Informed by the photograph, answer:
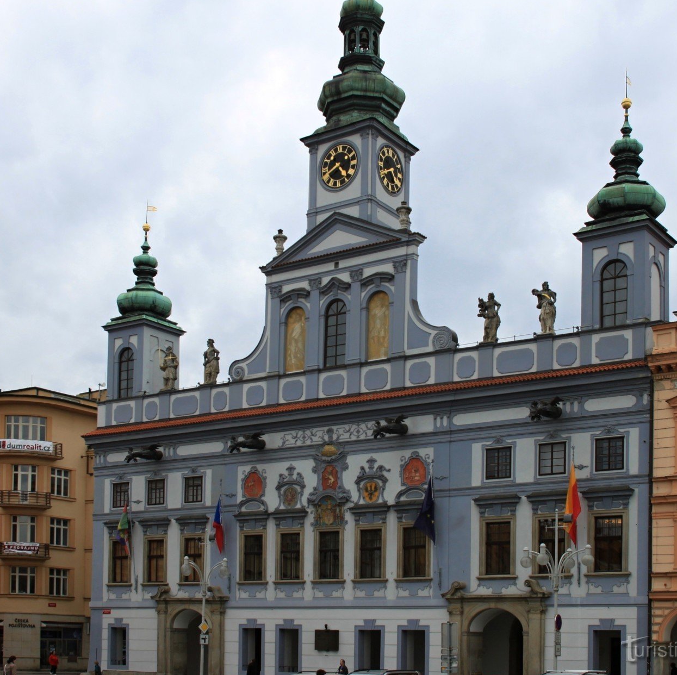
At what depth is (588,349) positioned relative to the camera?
44.4 meters

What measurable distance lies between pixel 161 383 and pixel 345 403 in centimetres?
1408

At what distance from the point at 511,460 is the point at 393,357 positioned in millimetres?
6848

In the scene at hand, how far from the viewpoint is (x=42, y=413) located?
231 feet

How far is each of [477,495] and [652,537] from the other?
23.2ft

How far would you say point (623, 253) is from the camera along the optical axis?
4484cm

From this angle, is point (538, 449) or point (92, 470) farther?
point (92, 470)

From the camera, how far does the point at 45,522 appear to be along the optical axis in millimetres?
68913

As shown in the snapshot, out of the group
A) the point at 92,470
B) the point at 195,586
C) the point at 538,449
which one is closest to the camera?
the point at 538,449

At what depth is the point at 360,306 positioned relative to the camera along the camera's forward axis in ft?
168

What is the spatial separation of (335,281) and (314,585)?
12.7m

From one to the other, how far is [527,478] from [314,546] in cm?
1012

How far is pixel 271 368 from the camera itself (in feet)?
177

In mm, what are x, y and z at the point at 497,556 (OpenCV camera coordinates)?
(5895, 8095, 45454)

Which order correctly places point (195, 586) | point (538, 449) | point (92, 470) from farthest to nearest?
point (92, 470), point (195, 586), point (538, 449)

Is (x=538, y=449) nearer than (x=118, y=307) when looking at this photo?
Yes

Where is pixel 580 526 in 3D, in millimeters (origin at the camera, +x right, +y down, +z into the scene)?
(8594, 6730, 43543)

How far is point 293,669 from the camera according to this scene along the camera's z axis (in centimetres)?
5052

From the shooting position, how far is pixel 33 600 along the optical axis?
67.7 m

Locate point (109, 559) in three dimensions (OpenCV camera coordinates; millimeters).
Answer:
(-10658, 10319, 57602)

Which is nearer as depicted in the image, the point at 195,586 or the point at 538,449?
the point at 538,449

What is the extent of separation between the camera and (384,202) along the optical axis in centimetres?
5383

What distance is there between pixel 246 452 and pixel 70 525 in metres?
21.2
